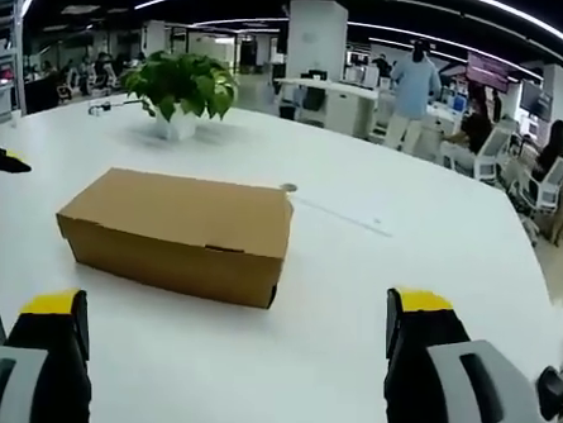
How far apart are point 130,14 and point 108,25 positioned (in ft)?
2.085

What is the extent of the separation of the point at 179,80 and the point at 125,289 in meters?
0.610

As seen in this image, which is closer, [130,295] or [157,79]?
[130,295]

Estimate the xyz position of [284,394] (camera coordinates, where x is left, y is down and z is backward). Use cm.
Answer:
(-1.1, 18.8, -22.8)

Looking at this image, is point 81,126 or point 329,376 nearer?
point 329,376

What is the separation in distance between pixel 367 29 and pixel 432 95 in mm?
4306

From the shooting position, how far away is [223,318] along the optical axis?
299mm

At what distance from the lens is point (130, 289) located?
0.301 m

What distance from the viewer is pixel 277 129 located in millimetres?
998

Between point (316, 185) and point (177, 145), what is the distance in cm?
44.6

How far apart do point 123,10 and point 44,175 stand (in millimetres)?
6616

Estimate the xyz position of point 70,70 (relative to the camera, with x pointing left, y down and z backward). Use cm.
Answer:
(477.1, -315.6, -403.0)

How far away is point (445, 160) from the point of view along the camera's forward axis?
2274 mm

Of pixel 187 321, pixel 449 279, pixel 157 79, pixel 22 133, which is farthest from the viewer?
pixel 22 133

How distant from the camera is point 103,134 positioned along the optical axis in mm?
782

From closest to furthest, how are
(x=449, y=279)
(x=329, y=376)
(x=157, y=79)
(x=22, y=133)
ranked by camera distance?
(x=329, y=376), (x=449, y=279), (x=157, y=79), (x=22, y=133)

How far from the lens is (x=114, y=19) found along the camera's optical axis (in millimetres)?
4215

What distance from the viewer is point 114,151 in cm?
67.1

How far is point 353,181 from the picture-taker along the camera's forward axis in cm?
67.7

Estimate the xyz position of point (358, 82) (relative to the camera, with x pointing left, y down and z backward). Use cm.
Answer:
(-168.1, -255.5, -488.8)

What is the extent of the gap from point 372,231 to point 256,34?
6.225 metres

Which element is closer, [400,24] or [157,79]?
[157,79]

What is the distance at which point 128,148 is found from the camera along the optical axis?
0.697 meters
